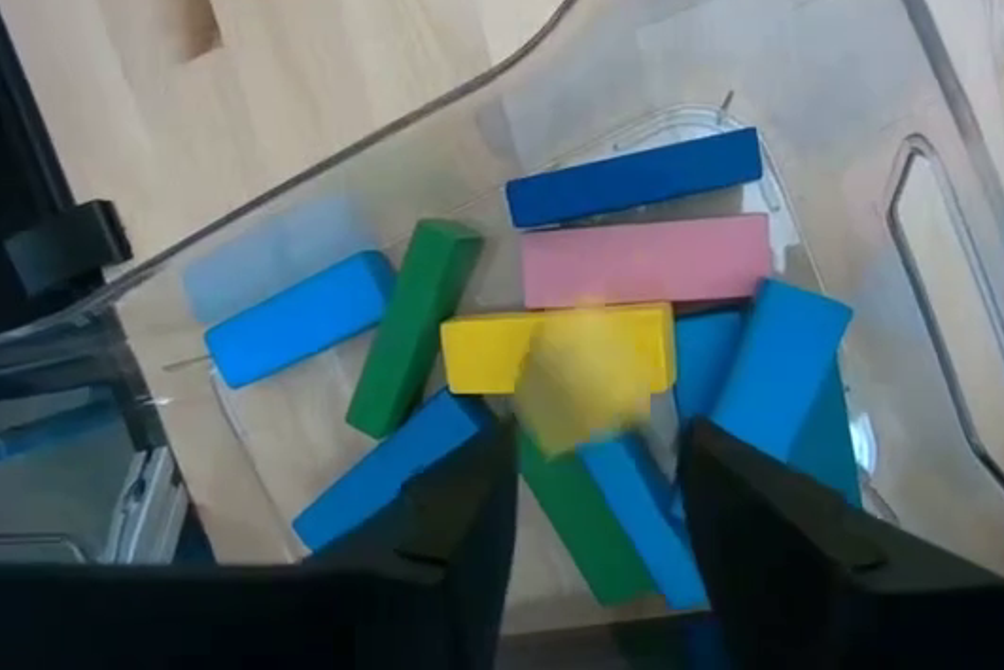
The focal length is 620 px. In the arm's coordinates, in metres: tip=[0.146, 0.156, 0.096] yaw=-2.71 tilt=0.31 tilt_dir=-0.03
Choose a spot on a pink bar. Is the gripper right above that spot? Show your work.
Pink bar: at (649, 264)
Where the gripper would land: (654, 347)
Gap right in the image ≈ -0.005 m
Gap up in the image ≈ 0.021 m
Image right, in the arm's axes = (cos(yaw), sin(yaw)) = (cos(-2.71), sin(-2.71)) = (-0.908, -0.418)
Image up, in the arm's axes = (-sin(yaw), cos(yaw)) = (0.418, -0.908)
Move = gap right × image right + gap up × image up = -0.005 × (-0.908, -0.418) + 0.021 × (0.418, -0.908) = (0.013, -0.017) m
Goal = tip + move = (0.146, 0.156) + (0.013, -0.017) = (0.159, 0.139) m
Distance to move = √(0.013² + (-0.017)²) = 0.021 m
Lined up (within 0.02 m)? 0.021 ≥ 0.02, so no
